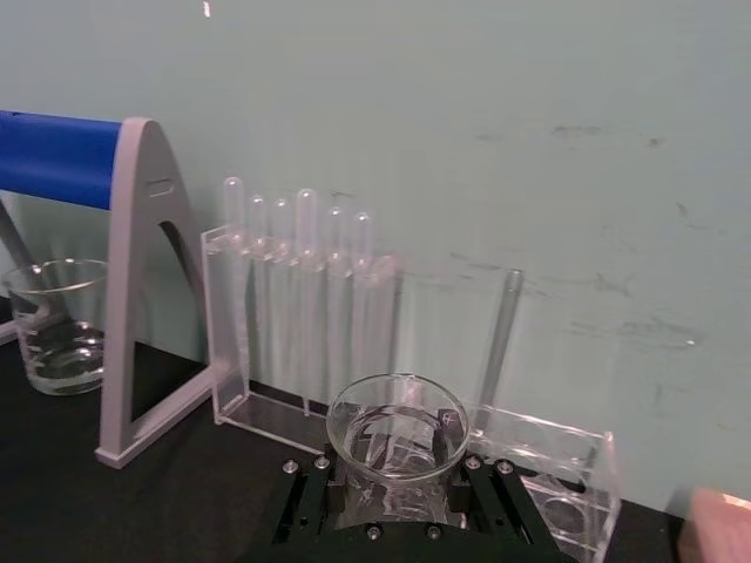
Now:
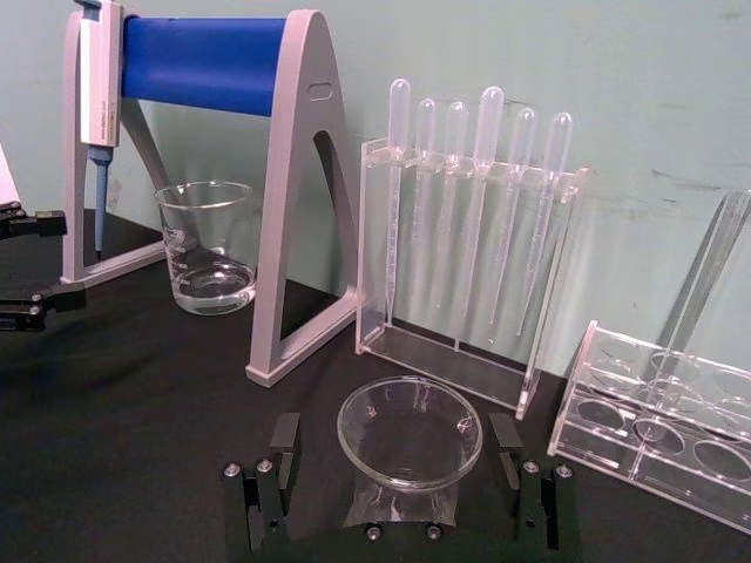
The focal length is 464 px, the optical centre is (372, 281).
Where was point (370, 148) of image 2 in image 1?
[209, 236]
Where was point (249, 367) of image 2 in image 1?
[99, 450]
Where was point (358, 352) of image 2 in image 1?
[218, 423]
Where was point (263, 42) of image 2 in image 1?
[103, 143]
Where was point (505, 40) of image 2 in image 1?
[325, 143]
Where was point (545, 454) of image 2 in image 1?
hidden
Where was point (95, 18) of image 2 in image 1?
out of view
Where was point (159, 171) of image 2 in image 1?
[19, 250]
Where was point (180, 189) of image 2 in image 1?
[36, 269]
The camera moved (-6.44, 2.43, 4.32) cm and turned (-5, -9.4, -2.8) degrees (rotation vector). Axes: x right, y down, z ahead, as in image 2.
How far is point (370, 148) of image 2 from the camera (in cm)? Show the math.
In image 1: (209, 236)
Lens distortion: small
Corrected for the turn = (209, 236) rotated by (5, 9.4, 2.8) degrees = (292, 191)
Parallax in x = 292 - 370 = -78 px
Pixels from centre = 292 - 372 = -80 px
Depth = (focal length * move right - pixels from centre * move ahead) / parallax = (464 * (-6.44) - (-80) * 4.32) / (-78) = (-2988.16 - (-345.6)) / (-78) = -2642.56 / (-78) = 33.9 cm
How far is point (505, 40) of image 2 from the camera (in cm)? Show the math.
In image 1: (325, 143)
Lens distortion: small
Corrected for the turn = (325, 143) rotated by (5, 9.4, 2.8) degrees = (409, 98)
Parallax in x = 409 - 505 = -96 px
Pixels from centre = 409 - 372 = 37 px
Depth = (focal length * move right - pixels from centre * move ahead) / parallax = (464 * (-6.44) - 37 * 4.32) / (-96) = (-2988.16 - 159.84) / (-96) = -3148 / (-96) = 32.8 cm
